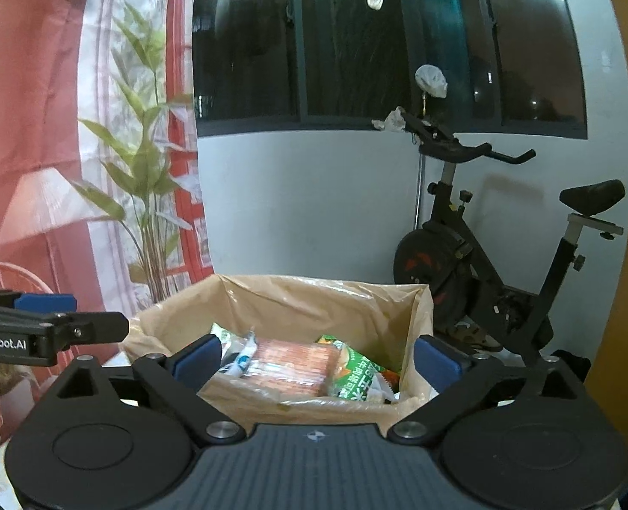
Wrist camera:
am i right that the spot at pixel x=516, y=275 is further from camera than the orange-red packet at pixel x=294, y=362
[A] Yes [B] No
A
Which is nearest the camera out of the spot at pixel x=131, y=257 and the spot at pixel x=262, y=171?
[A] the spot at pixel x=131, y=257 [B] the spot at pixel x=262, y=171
A
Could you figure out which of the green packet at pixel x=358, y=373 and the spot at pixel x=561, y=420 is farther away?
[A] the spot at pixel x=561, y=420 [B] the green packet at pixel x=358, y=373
B
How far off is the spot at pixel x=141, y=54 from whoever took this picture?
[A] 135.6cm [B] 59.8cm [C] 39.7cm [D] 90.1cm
B
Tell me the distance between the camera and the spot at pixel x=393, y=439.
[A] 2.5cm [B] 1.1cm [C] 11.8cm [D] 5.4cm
D
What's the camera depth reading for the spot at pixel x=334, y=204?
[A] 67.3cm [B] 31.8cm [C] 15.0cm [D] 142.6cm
D
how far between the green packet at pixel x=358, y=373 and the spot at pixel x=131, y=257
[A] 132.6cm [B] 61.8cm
B
